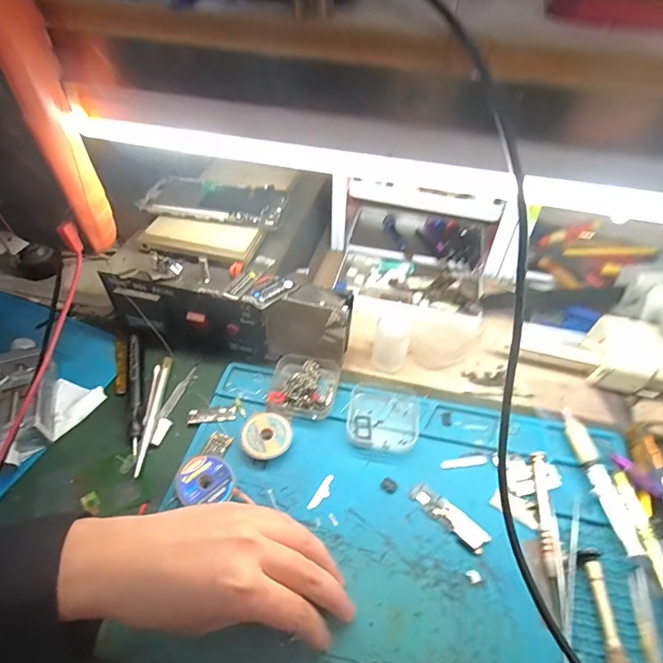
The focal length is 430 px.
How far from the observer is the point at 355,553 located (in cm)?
32.3

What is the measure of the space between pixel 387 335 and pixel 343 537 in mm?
183

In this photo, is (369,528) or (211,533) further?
(369,528)

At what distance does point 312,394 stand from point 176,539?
0.182 m

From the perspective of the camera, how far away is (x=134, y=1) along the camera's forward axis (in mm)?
248

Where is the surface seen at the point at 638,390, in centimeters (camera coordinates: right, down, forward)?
(30.3, 5.8, 42.2)

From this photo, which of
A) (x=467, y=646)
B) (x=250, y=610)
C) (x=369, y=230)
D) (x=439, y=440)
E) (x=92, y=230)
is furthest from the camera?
(x=369, y=230)

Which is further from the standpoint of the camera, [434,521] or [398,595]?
[434,521]

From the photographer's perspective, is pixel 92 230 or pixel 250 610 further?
pixel 92 230

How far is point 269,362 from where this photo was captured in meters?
0.447

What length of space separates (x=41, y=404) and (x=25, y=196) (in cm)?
19.3

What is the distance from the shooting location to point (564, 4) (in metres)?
0.239

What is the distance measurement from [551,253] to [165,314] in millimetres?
464

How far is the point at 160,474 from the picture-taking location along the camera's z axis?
363 millimetres

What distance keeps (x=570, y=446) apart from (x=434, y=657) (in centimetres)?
20.9

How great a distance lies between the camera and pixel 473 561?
321 mm

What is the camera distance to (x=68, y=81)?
0.280 meters

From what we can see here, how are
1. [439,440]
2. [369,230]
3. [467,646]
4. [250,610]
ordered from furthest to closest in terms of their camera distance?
[369,230]
[439,440]
[467,646]
[250,610]

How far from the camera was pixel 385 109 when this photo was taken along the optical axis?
0.251 meters

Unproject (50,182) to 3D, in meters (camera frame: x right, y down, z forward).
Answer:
(-0.194, -0.103, 0.295)

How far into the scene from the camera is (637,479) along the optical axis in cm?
35.8

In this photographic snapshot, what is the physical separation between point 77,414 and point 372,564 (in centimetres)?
29.3

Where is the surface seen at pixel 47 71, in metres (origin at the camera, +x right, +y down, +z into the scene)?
(-0.173, -0.158, 0.260)
